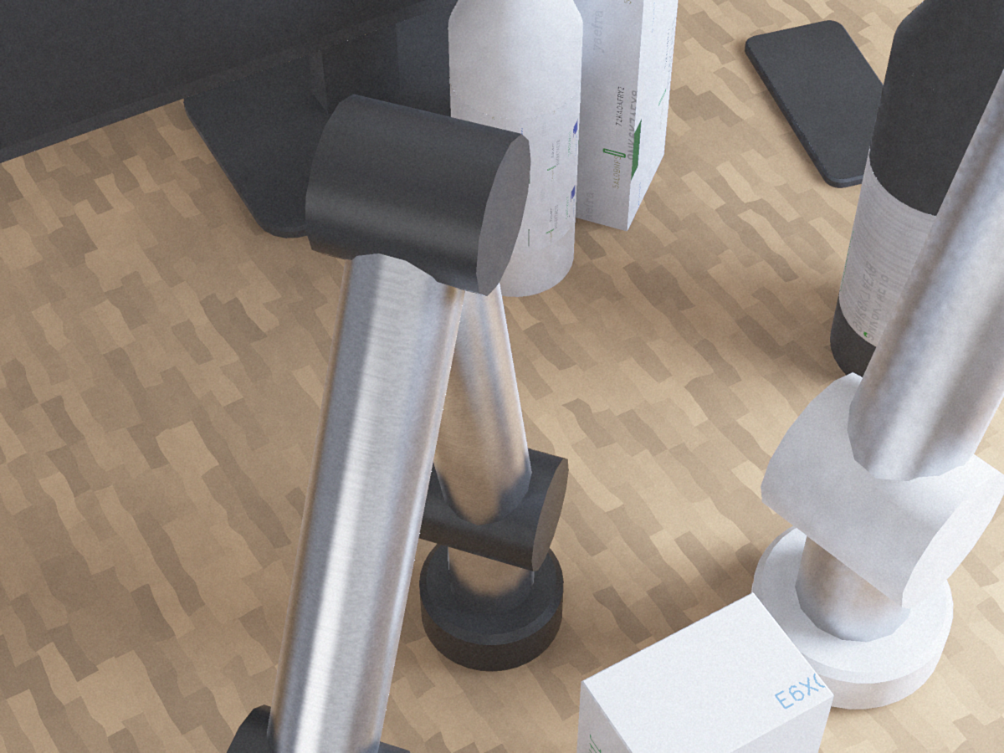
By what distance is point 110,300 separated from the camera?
1.116 metres

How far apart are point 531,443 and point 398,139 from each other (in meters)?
0.454

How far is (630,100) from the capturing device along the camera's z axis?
1.067 meters

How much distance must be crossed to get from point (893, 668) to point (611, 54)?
1.284 feet

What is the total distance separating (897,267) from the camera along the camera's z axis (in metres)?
0.984

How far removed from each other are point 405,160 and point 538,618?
0.382 metres

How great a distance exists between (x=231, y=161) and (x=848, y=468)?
52.4 cm

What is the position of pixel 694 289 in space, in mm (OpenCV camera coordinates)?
(122, -55, 1121)

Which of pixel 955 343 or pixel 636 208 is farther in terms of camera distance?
pixel 636 208

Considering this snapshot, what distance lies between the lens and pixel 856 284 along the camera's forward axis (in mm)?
1024

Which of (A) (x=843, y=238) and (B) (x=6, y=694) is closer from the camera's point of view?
(B) (x=6, y=694)

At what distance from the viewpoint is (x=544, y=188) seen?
3.442ft

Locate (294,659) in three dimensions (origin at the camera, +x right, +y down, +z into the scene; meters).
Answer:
(-0.079, 0.108, 0.674)

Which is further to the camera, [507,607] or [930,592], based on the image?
[507,607]

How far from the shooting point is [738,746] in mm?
744

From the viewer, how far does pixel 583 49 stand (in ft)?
3.449

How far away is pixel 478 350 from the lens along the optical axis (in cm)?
70.1
